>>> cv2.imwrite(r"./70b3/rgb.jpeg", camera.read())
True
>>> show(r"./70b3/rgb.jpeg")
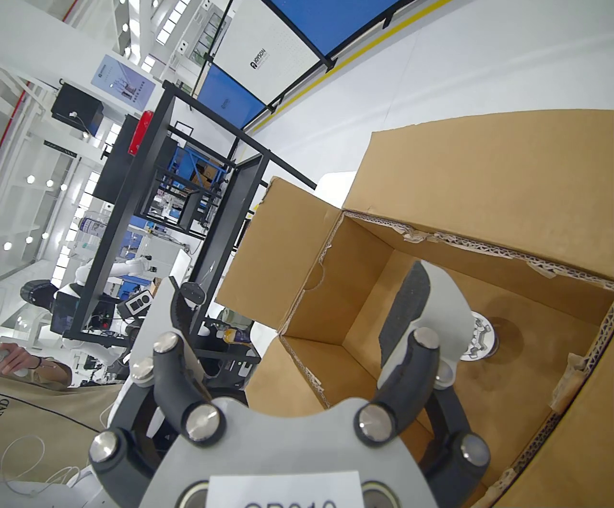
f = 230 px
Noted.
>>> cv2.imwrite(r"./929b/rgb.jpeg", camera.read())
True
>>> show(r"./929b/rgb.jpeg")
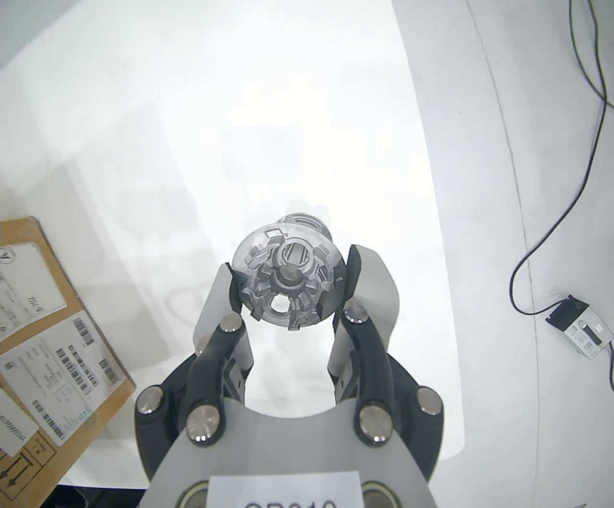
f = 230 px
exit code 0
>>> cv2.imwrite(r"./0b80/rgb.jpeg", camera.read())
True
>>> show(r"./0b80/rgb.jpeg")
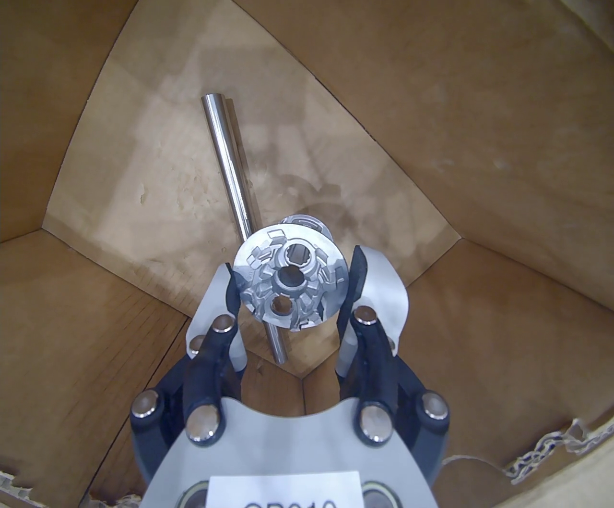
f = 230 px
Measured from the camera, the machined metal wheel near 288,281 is 10.3 cm away.
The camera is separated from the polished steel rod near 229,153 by 15.1 cm.
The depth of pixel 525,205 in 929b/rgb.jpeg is 69.4 cm.
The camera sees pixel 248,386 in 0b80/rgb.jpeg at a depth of 20.2 cm.
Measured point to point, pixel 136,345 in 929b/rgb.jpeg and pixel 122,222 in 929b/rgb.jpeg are 14.4 cm apart.
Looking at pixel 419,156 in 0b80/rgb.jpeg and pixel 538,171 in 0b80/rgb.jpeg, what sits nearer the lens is pixel 538,171 in 0b80/rgb.jpeg.
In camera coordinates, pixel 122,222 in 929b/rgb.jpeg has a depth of 22.2 cm.
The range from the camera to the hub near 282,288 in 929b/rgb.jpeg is 11.0 cm.
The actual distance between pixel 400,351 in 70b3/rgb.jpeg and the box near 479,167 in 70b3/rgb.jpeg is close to 23.0 cm.
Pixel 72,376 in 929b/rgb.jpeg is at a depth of 21.9 cm.
